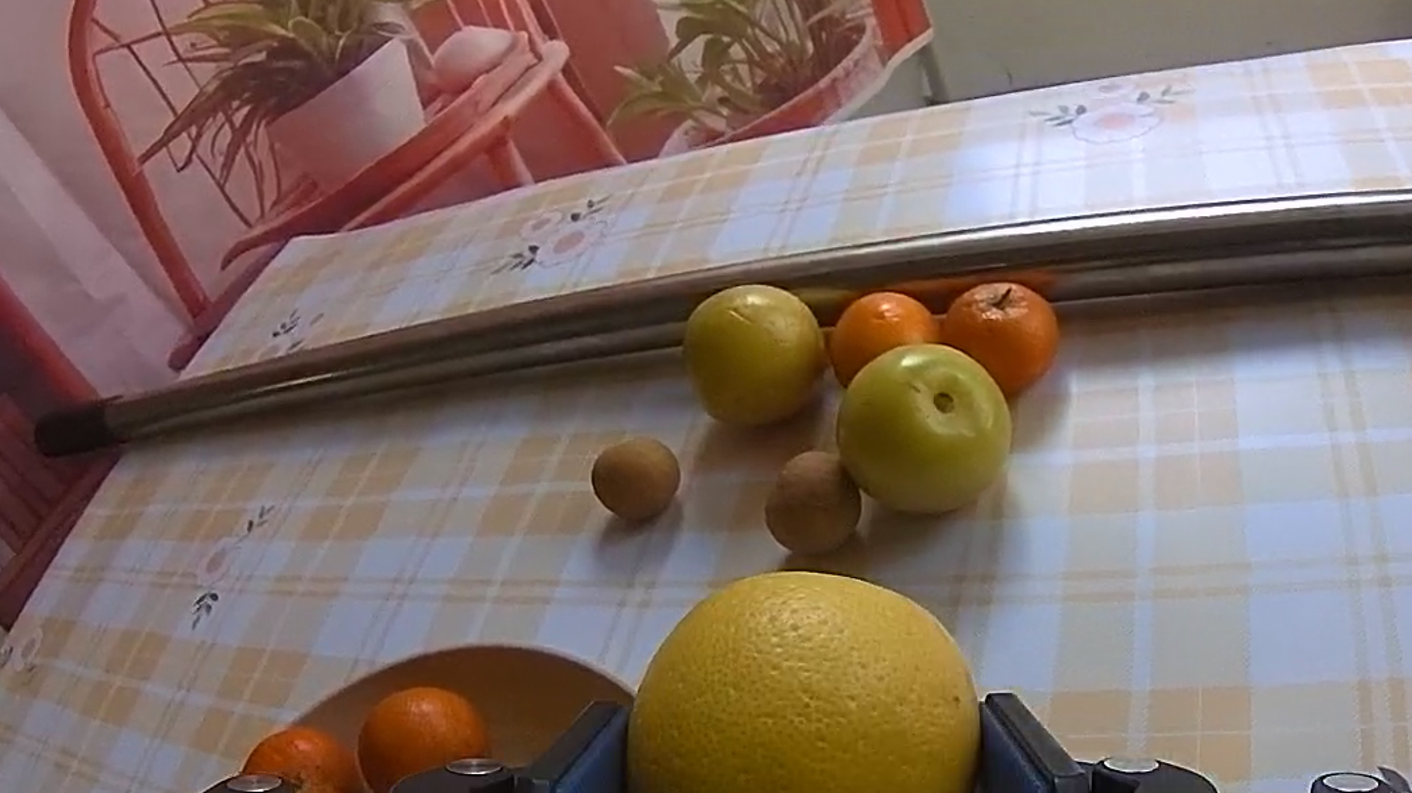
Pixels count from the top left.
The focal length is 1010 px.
Moving the center of a region of interest from the metal rod at pixel 1341,237 over to the green apple at pixel 920,426, is the horizontal move to the left or right?
left
Sorting the image centre and the green apple at pixel 920,426 by x ascending, which comes first, the centre or the object?
the centre
Which way should the metal rod at pixel 1341,237 slide to get closer to the centre of the photo, right or left?
left
Suppose the lens is sharp at the distance of the lemon at pixel 800,750. Is the green apple at pixel 920,426 blurry from being behind the focus or in front of the focus?
behind the focus
